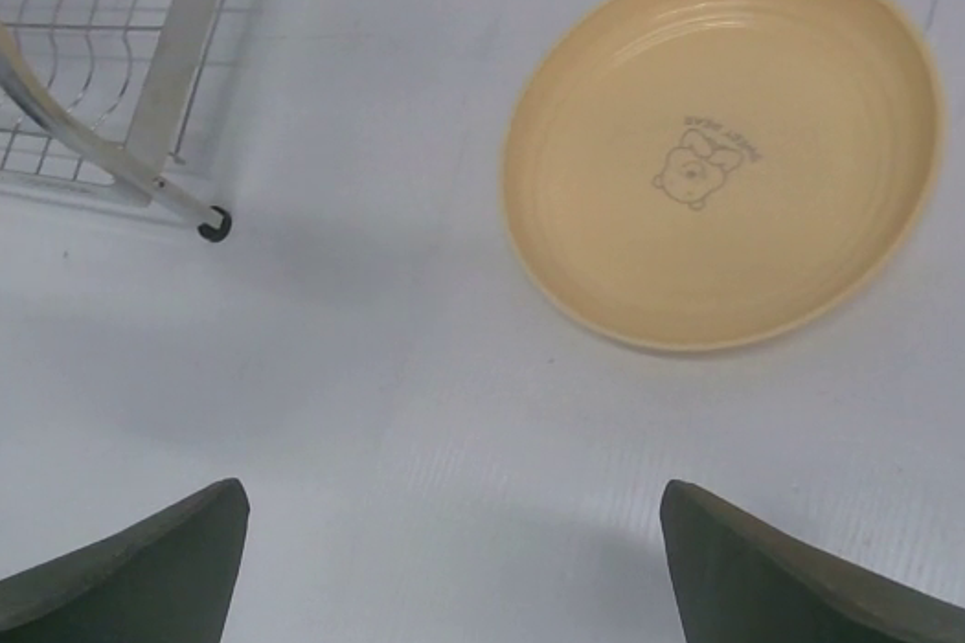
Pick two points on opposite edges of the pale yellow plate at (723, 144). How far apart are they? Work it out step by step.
Actual size ≈ 19.7 cm
Edge pixels: (504, 159), (938, 159)
Apparent size = 938 - 504 = 434 px
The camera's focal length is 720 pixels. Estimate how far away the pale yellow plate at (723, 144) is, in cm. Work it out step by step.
Depth = focal length × actual size / apparent size = 720 × 19.7 / 434 = 32.7 cm
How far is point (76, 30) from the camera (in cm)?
56.6
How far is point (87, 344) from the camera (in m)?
0.50
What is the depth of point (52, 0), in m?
0.59
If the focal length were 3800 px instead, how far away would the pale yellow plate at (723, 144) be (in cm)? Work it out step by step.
Depth = focal length × actual size / apparent size = 3800 × 19.7 / 434 = 172.5 cm
